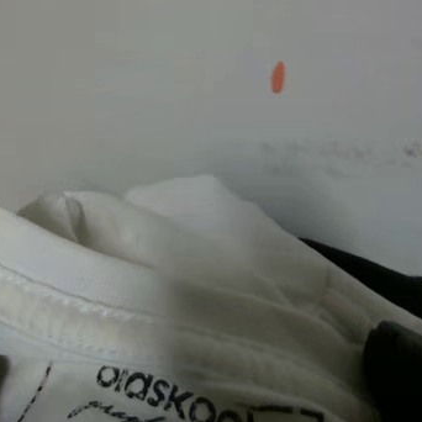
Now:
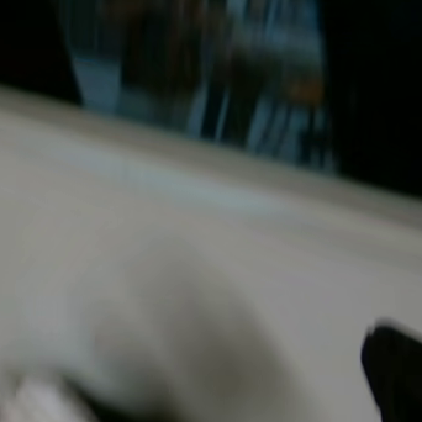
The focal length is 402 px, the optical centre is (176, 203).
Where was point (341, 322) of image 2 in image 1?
out of view
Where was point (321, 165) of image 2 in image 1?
out of view
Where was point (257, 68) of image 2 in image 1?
out of view
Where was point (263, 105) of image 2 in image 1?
out of view
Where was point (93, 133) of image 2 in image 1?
out of view
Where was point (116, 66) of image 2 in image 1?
out of view
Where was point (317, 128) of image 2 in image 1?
out of view
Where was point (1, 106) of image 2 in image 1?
out of view
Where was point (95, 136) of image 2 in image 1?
out of view
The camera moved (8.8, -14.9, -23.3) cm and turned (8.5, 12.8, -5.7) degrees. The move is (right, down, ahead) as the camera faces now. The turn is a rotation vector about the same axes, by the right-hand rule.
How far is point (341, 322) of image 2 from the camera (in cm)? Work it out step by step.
Same point in image 1: out of view, so can't triangulate
Depth by eye: about 30.8 cm
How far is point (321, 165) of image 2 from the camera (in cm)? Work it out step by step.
Same point in image 1: out of view, so can't triangulate
Depth by eye: about 32.6 cm
